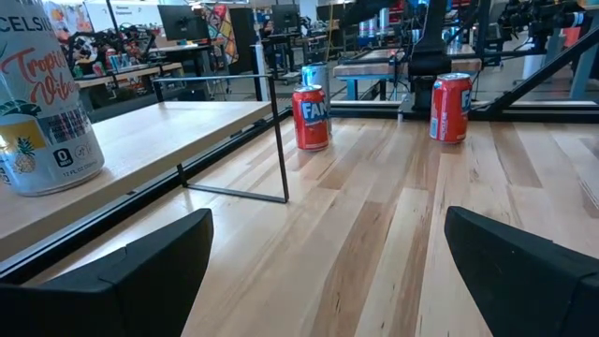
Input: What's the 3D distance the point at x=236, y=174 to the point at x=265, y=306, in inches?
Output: Roughly 12.2 inches.
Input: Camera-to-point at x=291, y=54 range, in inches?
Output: Roughly 161.3 inches.
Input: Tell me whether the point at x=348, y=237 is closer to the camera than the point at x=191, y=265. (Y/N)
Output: N.
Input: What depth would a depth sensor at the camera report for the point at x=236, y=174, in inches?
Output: Roughly 21.8 inches.
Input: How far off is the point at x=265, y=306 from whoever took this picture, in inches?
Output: Roughly 11.0 inches.
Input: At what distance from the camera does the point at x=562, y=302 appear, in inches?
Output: Roughly 2.5 inches.
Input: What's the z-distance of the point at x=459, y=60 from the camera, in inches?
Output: Roughly 62.5 inches.
